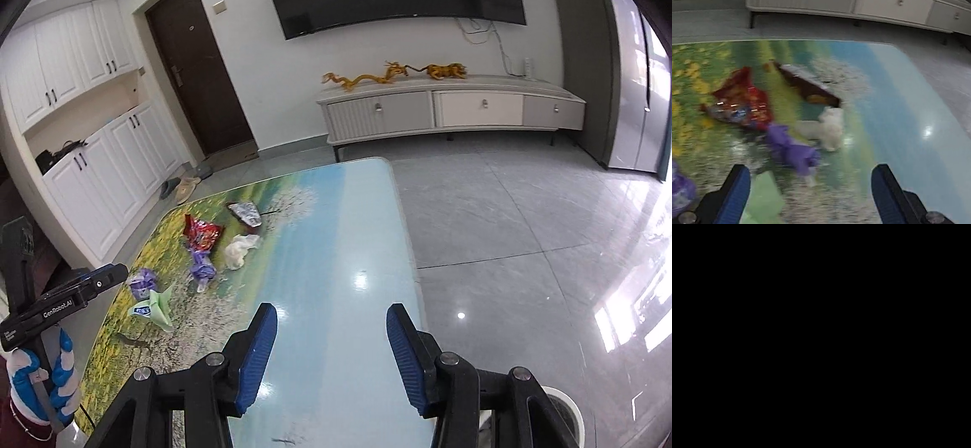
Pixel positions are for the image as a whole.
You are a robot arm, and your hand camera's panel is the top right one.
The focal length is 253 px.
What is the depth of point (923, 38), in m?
1.810
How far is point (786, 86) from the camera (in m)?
0.367
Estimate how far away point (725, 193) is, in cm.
8.8
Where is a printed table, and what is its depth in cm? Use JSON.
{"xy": [917, 121], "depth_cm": 36.0}
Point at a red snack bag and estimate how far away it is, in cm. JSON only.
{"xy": [743, 103], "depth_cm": 28.6}
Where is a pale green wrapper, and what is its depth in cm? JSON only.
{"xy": [761, 216], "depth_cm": 19.4}
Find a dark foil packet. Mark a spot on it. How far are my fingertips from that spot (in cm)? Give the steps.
Where the fingertips would meet: pixel (810, 168), depth ≈ 13.1 cm
Dark foil packet: pixel (811, 87), depth ≈ 33.4 cm
Ahead = object depth - fingertip depth = 33.4 - 13.1 = 20.3 cm
Right of the fingertips ≈ 0.0 cm
Down from the fingertips ≈ -5.5 cm
Straight-line distance = √(ahead² + right² + down²) = √(20.3² + 0.0² + (-5.5)²) = 21.0 cm
